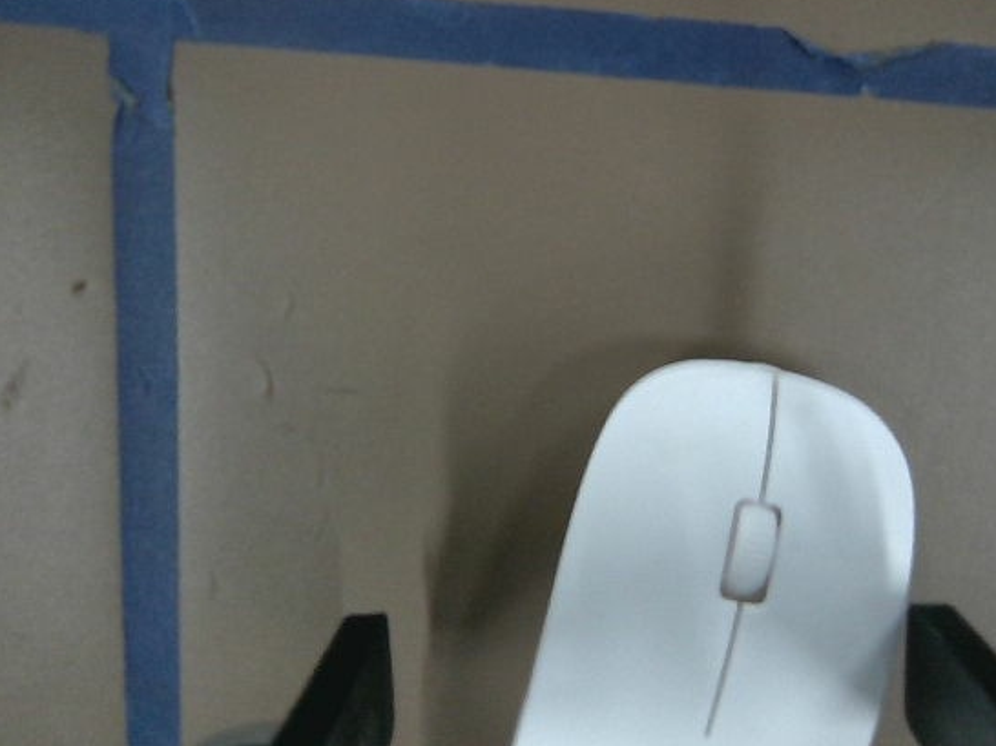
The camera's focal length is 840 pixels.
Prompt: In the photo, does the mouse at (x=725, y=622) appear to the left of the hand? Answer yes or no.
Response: No

